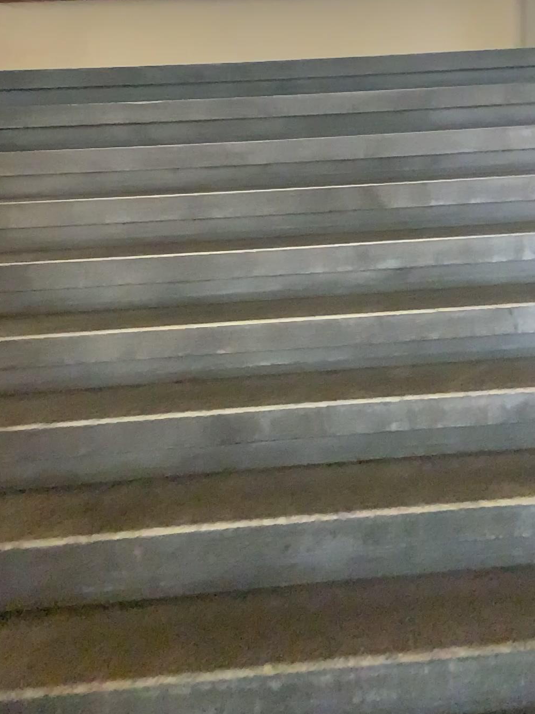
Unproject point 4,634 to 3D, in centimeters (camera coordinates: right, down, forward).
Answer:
(-54, 57, 182)

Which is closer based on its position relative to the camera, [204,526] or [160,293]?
[204,526]

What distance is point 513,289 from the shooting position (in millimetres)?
2606

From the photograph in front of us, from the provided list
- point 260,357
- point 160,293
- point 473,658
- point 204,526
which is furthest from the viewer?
point 160,293

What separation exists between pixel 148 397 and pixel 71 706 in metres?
0.79

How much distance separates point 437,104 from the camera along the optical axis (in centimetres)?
328

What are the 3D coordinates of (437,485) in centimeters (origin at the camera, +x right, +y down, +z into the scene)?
(40, 30, 203)

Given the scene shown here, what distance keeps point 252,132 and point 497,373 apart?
1.48 m

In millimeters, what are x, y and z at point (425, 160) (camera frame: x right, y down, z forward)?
(562, -698, 2983)

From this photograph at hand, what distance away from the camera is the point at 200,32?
3764mm

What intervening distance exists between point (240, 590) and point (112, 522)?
0.32 m

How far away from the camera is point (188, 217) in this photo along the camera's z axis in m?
2.85

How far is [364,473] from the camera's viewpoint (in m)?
2.10

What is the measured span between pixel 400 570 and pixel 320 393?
0.50m

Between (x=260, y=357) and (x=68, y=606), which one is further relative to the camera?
(x=260, y=357)

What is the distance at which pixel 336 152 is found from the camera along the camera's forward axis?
3.07 metres

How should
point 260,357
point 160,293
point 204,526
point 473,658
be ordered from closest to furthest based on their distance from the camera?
point 473,658
point 204,526
point 260,357
point 160,293

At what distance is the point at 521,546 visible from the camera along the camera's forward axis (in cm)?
196

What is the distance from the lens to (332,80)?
346 centimetres

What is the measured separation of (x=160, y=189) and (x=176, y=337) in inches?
32.5

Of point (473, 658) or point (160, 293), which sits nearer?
point (473, 658)

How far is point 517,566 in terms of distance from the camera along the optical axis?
197 cm

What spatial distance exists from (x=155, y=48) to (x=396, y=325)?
6.51 ft
